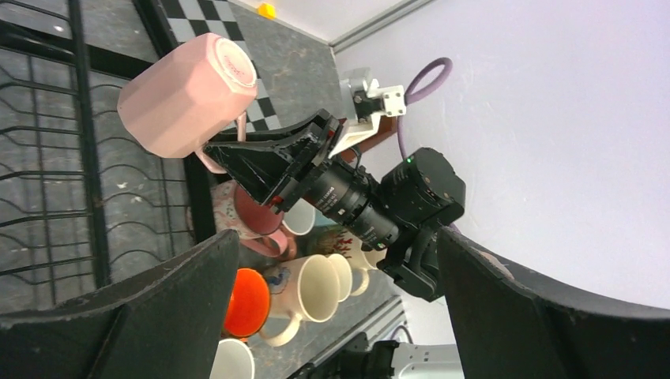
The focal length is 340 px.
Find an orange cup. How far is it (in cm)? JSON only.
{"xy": [247, 312], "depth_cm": 47.3}
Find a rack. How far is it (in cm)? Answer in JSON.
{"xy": [94, 195], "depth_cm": 19.0}
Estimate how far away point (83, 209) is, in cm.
38.3
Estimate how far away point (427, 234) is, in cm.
33.6
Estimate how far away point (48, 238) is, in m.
0.351
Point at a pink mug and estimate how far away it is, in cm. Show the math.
Pixel: (245, 216)
Edges: (212, 197), (287, 246)
Size in the image = √((287 − 212)² + (246 − 197)²) = 90 px
Physical size ≈ 12.4 cm
Depth = focal length × physical size / size in the image = 340 × 12.4 / 90 = 46.8 cm
